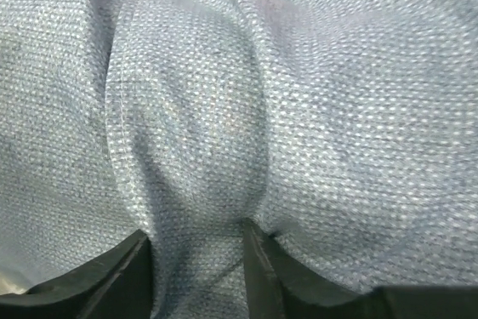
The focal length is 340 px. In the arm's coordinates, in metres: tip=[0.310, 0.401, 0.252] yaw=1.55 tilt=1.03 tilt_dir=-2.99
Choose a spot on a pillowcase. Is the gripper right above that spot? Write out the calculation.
Pillowcase: at (189, 114)
Going straight down, the gripper lands at: (200, 229)
Offset right in the picture ≈ 0.007 m, after correcting for the viewing angle (in raw pixels, the point is left of the landing spot)
Offset up in the picture ≈ 0.040 m
Picture right, in the arm's axes = (cos(yaw), sin(yaw)) = (cos(1.55), sin(1.55)) = (0.021, 1.000)
Picture up, in the arm's axes = (-sin(yaw), cos(yaw)) = (-1.000, 0.021)
Move = offset right * picture right + offset up * picture up = 0.007 * (0.021, 1.000) + 0.040 * (-1.000, 0.021) = (-0.040, 0.008) m
Target = tip + move = (0.310, 0.401) + (-0.040, 0.008) = (0.270, 0.409) m
Length of the move = sqrt((-0.040)^2 + 0.008^2) = 0.041 m
Lined up (within 0.02 m)? 0.041 >= 0.02, so no
